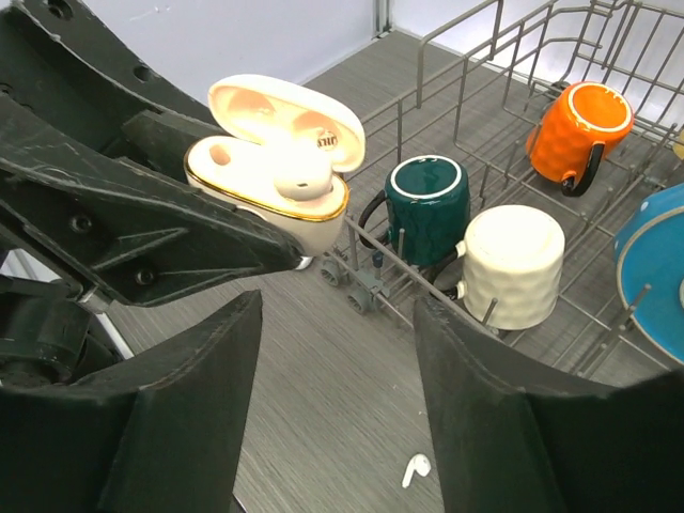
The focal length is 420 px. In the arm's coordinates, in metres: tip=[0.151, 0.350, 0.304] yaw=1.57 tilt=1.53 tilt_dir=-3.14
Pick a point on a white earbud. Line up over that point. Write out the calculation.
White earbud: pixel (302, 179)
Going straight down, the gripper lands at: (371, 468)
Error right in the image ≈ -0.004 m
Error up in the image ≈ 0.013 m
Image right, in the arm's axes = (cos(yaw), sin(yaw)) = (cos(1.57), sin(1.57)) = (0.001, 1.000)
Image up, in the arm's axes = (-sin(yaw), cos(yaw)) = (-1.000, 0.001)
Move = error right · image right + error up · image up = -0.004 · (0.001, 1.000) + 0.013 · (-1.000, 0.001) = (-0.013, -0.004) m
Target = tip + move = (0.151, 0.350) + (-0.013, -0.004) = (0.138, 0.346) m
Length of the move = √((-0.013)² + (-0.004)²) = 0.014 m
Lined up before moving (within 0.02 m)? 0.014 < 0.02, so yes
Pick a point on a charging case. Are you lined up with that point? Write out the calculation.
Charging case: pixel (295, 138)
Going straight down, the gripper lands at: (371, 468)
Error right in the image ≈ -0.008 m
Error up in the image ≈ 0.033 m
Image right, in the arm's axes = (cos(yaw), sin(yaw)) = (cos(1.57), sin(1.57)) = (0.001, 1.000)
Image up, in the arm's axes = (-sin(yaw), cos(yaw)) = (-1.000, 0.001)
Move = error right · image right + error up · image up = -0.008 · (0.001, 1.000) + 0.033 · (-1.000, 0.001) = (-0.033, -0.008) m
Target = tip + move = (0.151, 0.350) + (-0.033, -0.008) = (0.118, 0.342) m
Length of the move = √((-0.033)² + (-0.008)²) = 0.034 m
Lined up (within 0.02 m)? 0.034 ≥ 0.02, so no
